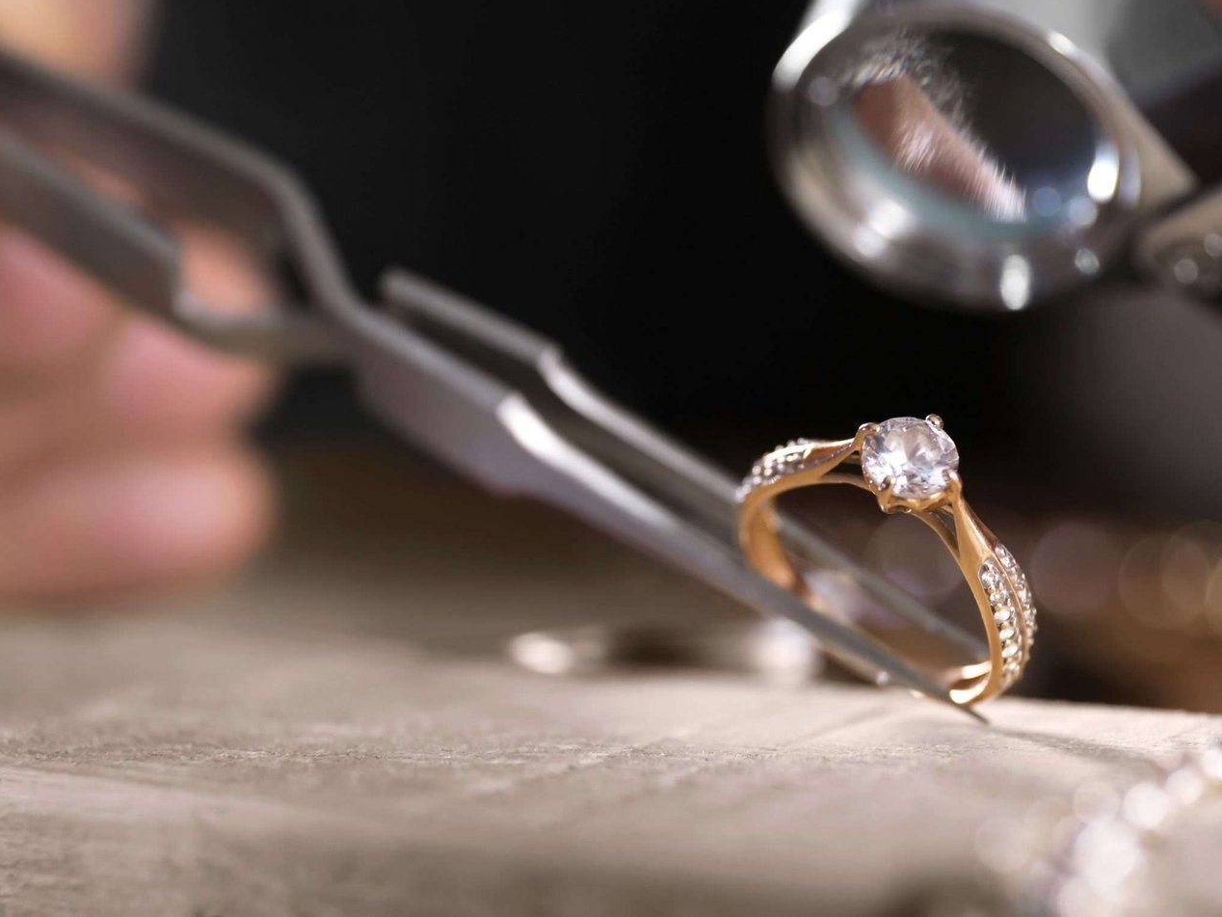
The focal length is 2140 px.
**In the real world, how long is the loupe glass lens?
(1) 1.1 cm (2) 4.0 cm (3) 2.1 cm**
3

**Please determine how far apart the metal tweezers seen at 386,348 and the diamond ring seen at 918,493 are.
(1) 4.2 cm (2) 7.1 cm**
1

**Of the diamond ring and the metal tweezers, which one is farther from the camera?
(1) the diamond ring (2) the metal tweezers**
2

